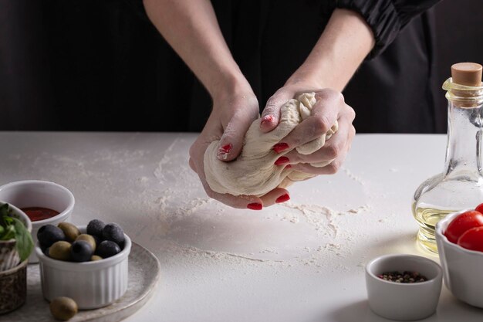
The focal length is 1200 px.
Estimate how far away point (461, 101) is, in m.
1.339
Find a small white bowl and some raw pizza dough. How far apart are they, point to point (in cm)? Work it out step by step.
Small white bowl: at (86, 278), depth: about 124.6 cm
Raw pizza dough: at (263, 156), depth: about 135.8 cm
Offset across the image: about 22.5 cm
Depth offset = 135.8 - 124.6 = 11.2 cm
Total distance = sqrt(offset across the image^2 + depth offset^2) = sqrt(22.5^2 + 11.2^2) = 25.1 cm
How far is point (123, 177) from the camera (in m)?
1.598
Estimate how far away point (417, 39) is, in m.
1.916
